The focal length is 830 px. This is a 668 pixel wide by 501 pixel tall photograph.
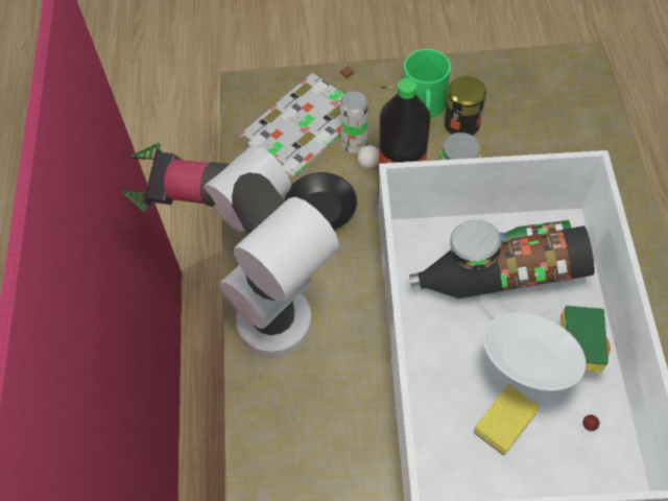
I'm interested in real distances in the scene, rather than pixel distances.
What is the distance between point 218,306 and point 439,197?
3.710 ft

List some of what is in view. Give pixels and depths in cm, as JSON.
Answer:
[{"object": "sponge", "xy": [588, 334], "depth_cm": 135.5}, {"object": "can", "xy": [354, 121], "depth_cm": 159.5}, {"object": "ball", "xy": [368, 157], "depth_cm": 162.8}]

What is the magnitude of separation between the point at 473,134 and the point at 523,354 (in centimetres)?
54.1

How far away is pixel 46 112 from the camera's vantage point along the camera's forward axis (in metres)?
1.381

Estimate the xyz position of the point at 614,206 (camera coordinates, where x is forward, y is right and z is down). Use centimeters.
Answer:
(141.1, 47.5, -7.5)

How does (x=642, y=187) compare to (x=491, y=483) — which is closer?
(x=491, y=483)

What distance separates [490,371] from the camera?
1.434 meters

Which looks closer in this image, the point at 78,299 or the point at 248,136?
the point at 78,299

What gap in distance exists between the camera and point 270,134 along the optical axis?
5.599 feet

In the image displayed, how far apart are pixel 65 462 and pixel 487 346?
69.6 centimetres

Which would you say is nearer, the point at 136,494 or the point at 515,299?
the point at 515,299

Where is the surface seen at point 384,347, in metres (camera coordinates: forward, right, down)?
(1.466, 0.089, 0.170)

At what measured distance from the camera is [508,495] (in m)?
1.325

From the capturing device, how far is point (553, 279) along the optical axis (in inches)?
55.87

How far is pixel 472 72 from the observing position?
1.787 metres

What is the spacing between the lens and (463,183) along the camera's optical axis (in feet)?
4.938

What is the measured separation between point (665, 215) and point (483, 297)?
1378 mm

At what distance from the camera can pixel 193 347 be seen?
243.2cm
